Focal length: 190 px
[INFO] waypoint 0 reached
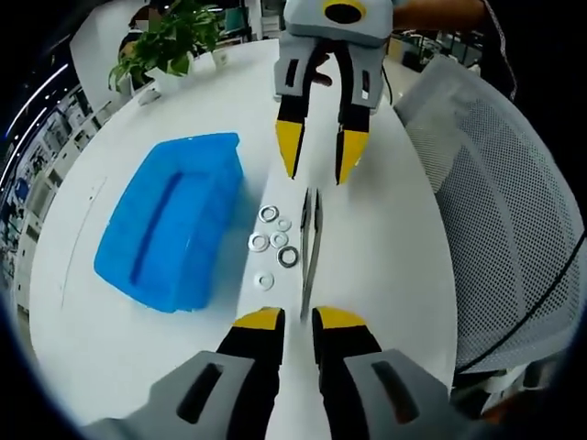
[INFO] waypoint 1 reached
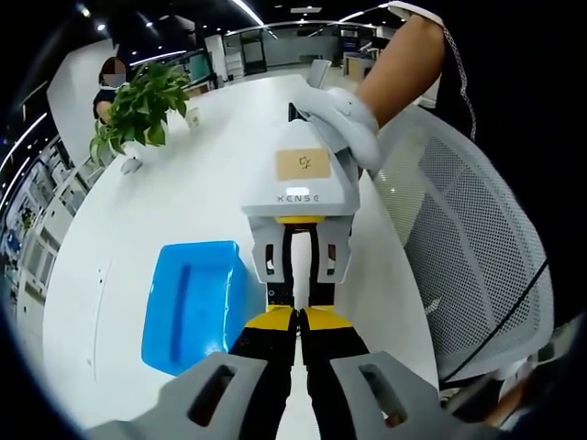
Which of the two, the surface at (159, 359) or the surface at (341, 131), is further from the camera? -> The surface at (159, 359)
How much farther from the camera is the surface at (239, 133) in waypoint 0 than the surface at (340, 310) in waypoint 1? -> 4.8 centimetres
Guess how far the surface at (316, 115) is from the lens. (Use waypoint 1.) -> Roughly 8.6 centimetres
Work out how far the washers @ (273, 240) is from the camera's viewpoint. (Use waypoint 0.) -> Roughly 16.8 centimetres
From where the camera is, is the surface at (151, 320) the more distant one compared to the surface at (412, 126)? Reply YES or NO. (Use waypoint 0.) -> NO
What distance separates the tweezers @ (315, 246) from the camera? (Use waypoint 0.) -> Roughly 16.5 centimetres
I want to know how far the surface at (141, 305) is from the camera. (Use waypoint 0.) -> Roughly 13.4 centimetres
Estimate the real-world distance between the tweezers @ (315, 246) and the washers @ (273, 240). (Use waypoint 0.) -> Roughly 3.7 centimetres
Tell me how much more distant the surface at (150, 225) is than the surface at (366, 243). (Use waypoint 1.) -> Roughly 6.3 centimetres
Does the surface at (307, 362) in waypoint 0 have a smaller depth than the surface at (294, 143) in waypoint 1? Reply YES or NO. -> NO
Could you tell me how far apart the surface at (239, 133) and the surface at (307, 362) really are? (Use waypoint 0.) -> Roughly 28.8 centimetres
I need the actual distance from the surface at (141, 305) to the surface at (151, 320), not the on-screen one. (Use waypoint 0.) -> Roughly 2.1 centimetres
